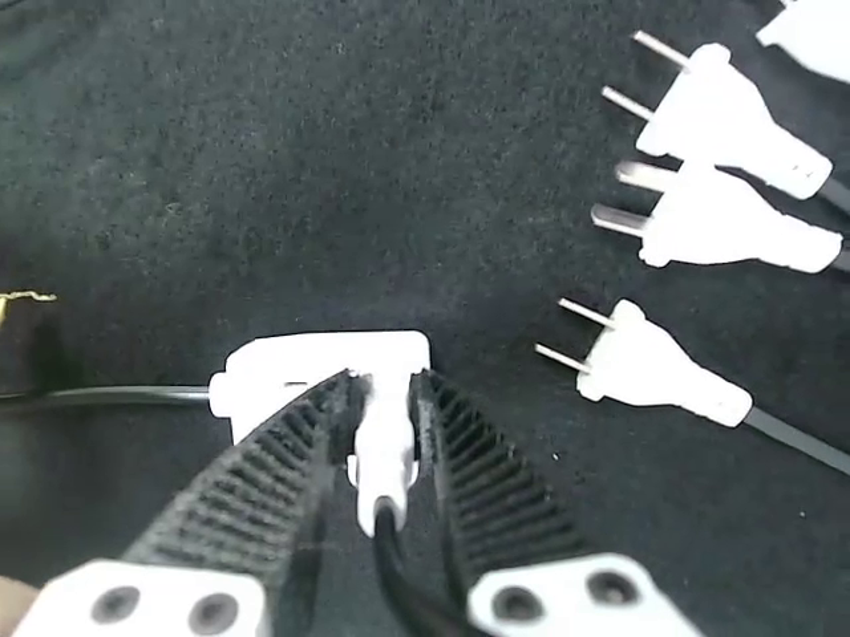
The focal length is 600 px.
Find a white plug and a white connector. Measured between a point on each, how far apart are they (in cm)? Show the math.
White plug: at (635, 365), depth ≈ 14.6 cm
White connector: at (709, 218), depth ≈ 13.7 cm
Gap in the image plane ≈ 3.7 cm
Depth gap = 14.6 − 13.7 = 0.9 cm
Total distance = √(gap in the image plane² + depth gap²) = √(3.7² + 0.9²) = 3.8 cm
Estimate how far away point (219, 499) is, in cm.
9.3
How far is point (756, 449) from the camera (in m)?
0.152
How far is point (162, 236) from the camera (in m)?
0.146
